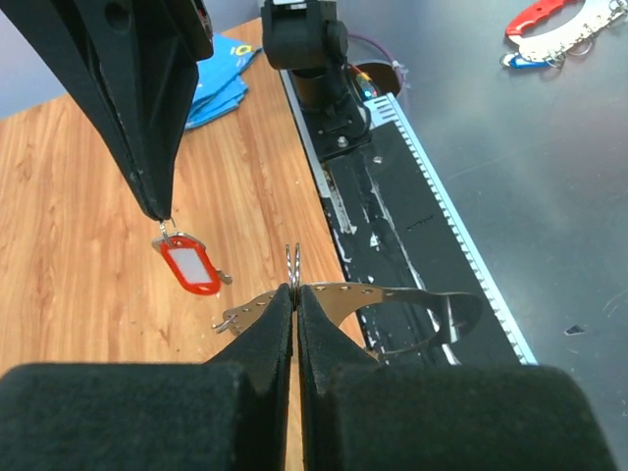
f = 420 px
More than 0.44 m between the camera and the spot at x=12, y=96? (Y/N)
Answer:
Y
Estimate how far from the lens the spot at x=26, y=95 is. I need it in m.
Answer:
Its depth is about 0.766 m.
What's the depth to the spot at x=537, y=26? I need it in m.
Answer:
Around 0.554 m.
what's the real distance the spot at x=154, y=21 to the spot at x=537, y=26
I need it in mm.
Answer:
My estimate is 551 mm.
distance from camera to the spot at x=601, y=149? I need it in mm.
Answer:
It's 449 mm away.
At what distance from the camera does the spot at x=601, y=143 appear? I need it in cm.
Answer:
Approximately 45.3 cm.
